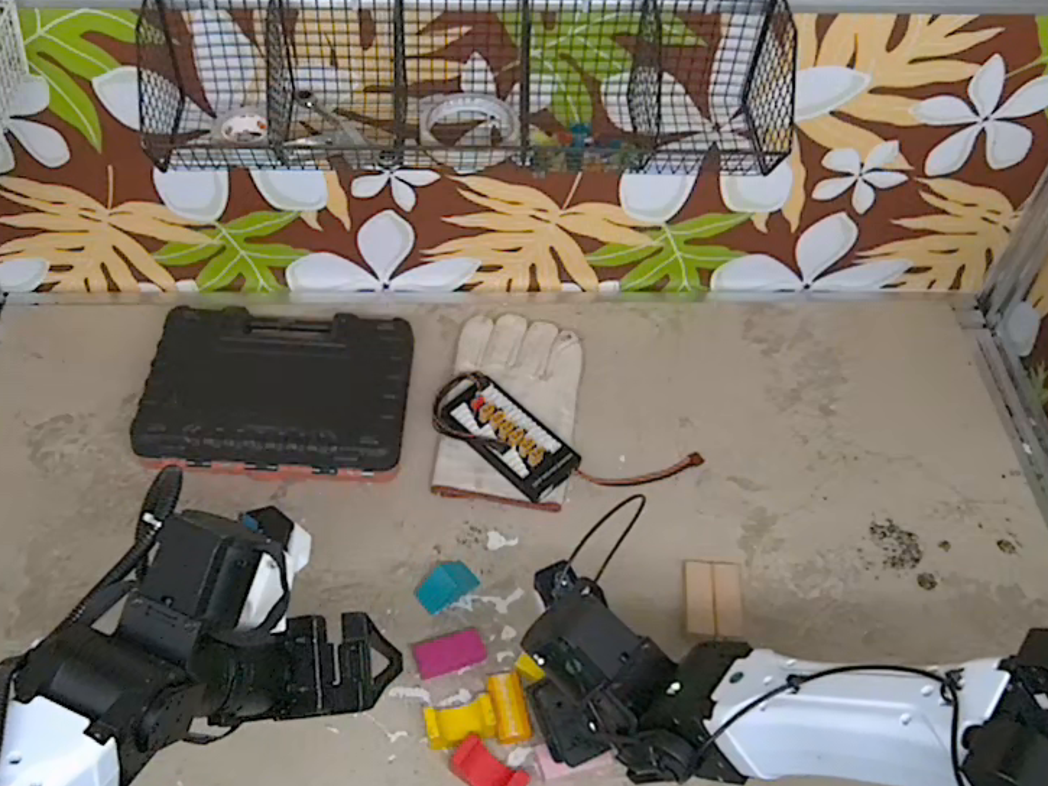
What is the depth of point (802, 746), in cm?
58.7
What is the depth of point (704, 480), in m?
1.07
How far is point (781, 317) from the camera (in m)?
1.22
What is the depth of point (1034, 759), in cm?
46.8
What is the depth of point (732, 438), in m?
1.10
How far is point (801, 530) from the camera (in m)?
1.04
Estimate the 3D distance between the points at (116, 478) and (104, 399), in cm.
10.8
